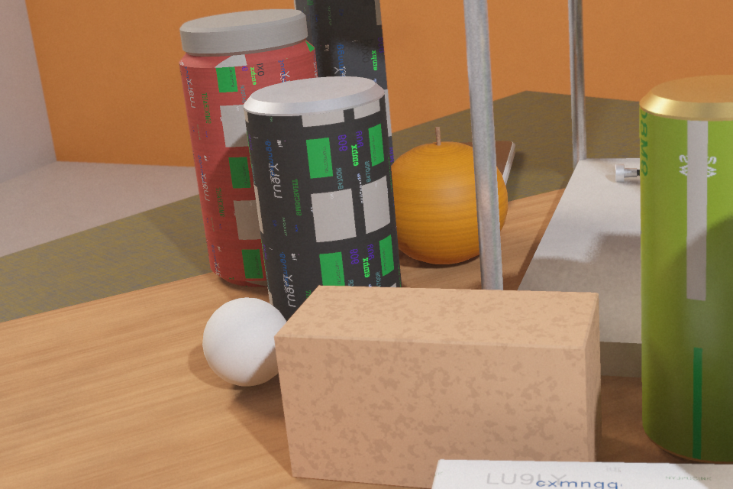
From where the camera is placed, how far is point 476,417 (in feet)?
1.21

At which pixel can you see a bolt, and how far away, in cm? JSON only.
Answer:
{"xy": [625, 173], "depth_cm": 66.1}

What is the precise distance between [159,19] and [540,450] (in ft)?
12.55

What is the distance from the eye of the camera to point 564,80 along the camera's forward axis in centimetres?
336.1

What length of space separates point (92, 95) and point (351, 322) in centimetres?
407.3

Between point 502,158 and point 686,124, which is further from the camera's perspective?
point 502,158

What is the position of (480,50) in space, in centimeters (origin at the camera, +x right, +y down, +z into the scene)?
(4.5, -7.7, 42.0)

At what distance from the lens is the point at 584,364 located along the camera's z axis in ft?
1.15

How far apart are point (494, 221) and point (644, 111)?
103 mm

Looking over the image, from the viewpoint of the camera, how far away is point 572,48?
0.70 metres

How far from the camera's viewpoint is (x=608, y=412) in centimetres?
42.6

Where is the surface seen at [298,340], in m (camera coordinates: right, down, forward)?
(-0.025, 0.034, 0.380)

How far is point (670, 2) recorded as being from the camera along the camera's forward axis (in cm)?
313.7

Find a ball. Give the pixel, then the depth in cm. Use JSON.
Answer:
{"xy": [243, 341], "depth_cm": 45.7}

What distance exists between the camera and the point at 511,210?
684 mm

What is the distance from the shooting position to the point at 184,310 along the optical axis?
0.57m

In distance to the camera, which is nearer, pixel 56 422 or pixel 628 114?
pixel 56 422

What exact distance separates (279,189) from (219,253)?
128 mm

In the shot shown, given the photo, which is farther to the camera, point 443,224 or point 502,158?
point 502,158
